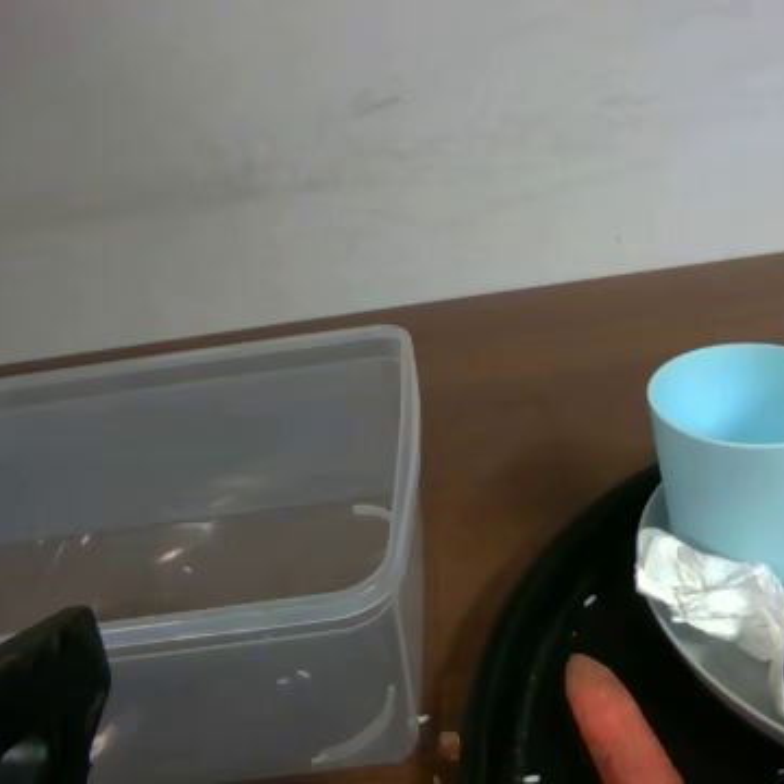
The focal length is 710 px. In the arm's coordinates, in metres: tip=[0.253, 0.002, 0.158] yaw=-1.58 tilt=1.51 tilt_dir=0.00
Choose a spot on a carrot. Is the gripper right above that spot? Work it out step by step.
Carrot: at (621, 743)
Going straight down, the gripper lands: below the picture
Error right in the picture ~ 0.037 m
Error up in the picture ~ 0.077 m
Picture right, in the arm's axes = (cos(yaw), sin(yaw)) = (cos(-1.58), sin(-1.58)) = (-0.009, -1.000)
Picture up, in the arm's axes = (-sin(yaw), cos(yaw)) = (1.000, -0.009)
Move = error right * picture right + error up * picture up = 0.037 * (-0.009, -1.000) + 0.077 * (1.000, -0.009) = (0.077, -0.038) m
New position = tip + move = (0.253, 0.002) + (0.077, -0.038) = (0.330, -0.036) m
Length of the move = sqrt(0.077**2 + (-0.038)**2) = 0.086 m
Lined up (within 0.02 m)? 0.086 >= 0.02, so no
